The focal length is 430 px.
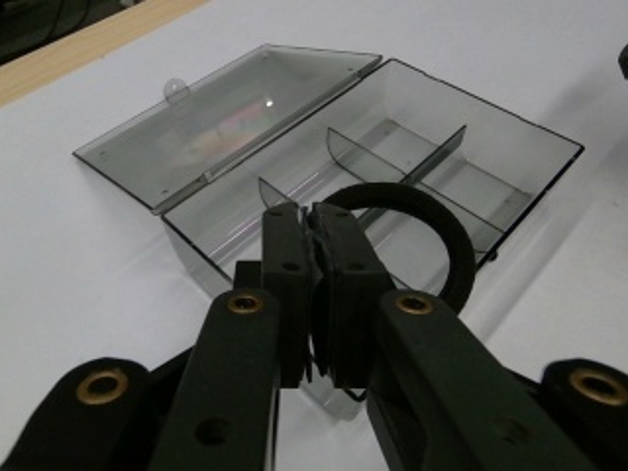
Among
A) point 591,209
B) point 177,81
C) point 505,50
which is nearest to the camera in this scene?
point 591,209

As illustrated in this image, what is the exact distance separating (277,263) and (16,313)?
198 mm

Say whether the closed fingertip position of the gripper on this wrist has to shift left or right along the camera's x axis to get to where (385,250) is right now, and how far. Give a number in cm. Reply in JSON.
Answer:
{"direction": "right", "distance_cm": 3.9}

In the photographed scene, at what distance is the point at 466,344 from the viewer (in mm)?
66

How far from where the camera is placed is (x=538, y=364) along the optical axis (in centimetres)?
20.7

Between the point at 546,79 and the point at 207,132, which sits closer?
the point at 207,132

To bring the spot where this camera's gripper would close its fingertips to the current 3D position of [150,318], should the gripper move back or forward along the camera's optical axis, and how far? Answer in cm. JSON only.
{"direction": "forward", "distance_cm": 9.9}

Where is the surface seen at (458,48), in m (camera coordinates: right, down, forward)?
(0.120, -0.158, 0.369)

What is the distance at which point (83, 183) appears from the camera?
26.5cm

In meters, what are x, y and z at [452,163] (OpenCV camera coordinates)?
(0.089, -0.047, 0.285)

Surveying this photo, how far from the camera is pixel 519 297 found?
22.8 cm

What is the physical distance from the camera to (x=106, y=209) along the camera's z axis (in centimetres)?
25.3

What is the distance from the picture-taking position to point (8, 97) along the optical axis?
13.63 inches

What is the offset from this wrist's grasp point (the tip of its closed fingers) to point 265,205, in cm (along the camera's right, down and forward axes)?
(-2.9, -2.5, 14.1)

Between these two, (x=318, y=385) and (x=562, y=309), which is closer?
(x=318, y=385)

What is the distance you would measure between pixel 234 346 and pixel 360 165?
8.46 inches

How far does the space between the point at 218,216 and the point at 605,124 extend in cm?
27.5

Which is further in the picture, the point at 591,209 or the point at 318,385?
the point at 591,209

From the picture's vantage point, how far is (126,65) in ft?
1.126

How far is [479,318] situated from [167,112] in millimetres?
249

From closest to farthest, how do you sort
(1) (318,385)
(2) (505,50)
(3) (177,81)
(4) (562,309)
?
(1) (318,385)
(4) (562,309)
(3) (177,81)
(2) (505,50)

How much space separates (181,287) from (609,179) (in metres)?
0.269

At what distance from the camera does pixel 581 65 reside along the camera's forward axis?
1.172 ft

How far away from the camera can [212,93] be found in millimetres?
322

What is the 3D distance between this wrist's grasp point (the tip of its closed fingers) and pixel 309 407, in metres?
0.105

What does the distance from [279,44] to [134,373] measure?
1.176 feet

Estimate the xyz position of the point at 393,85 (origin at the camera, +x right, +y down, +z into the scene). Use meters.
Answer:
(0.052, -0.100, 0.288)
